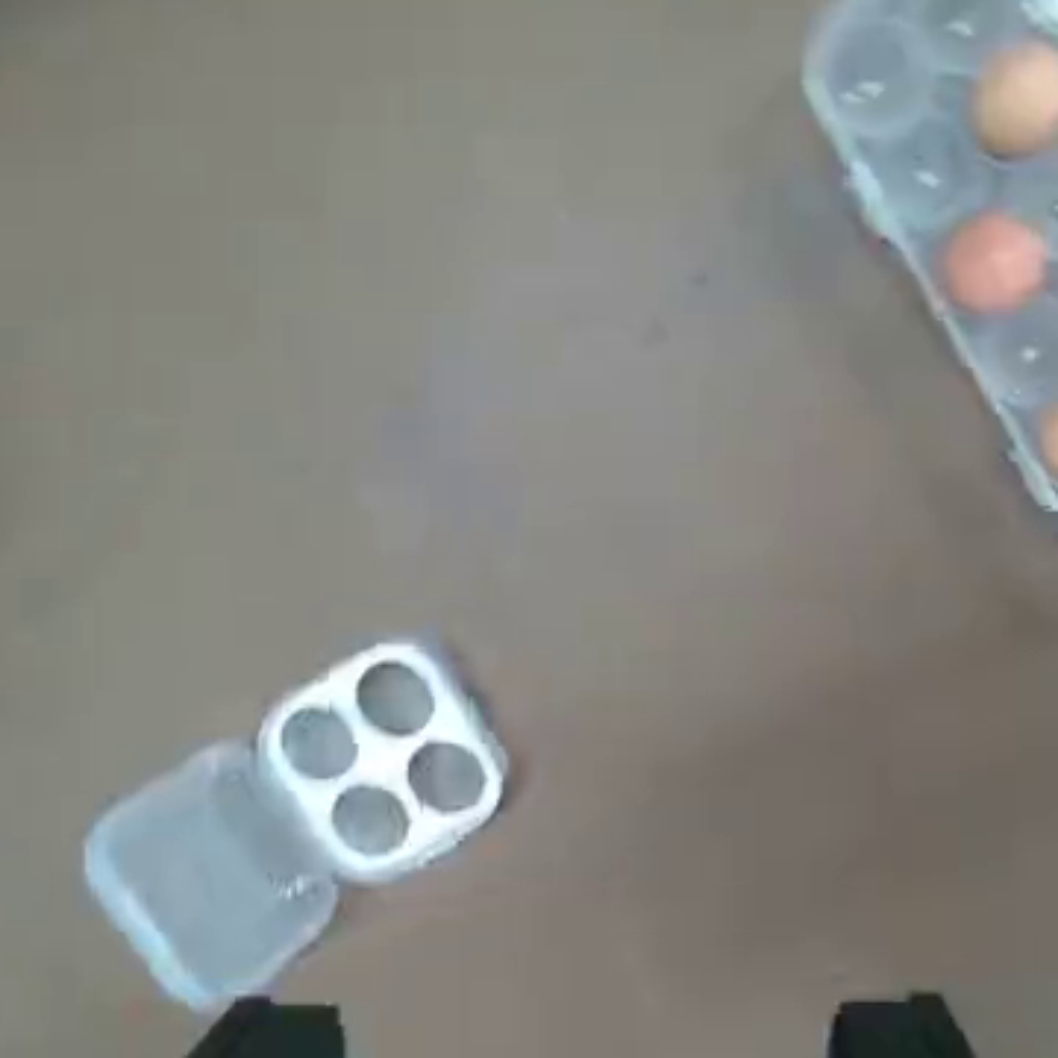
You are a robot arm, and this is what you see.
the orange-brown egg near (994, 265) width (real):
4.7 centimetres
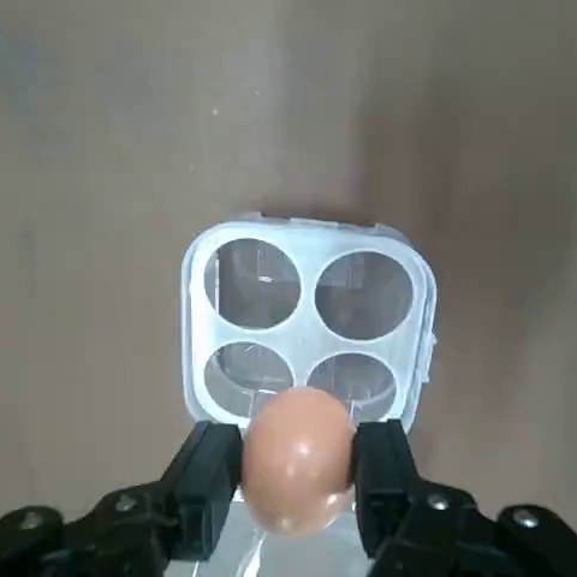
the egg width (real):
2.9 centimetres
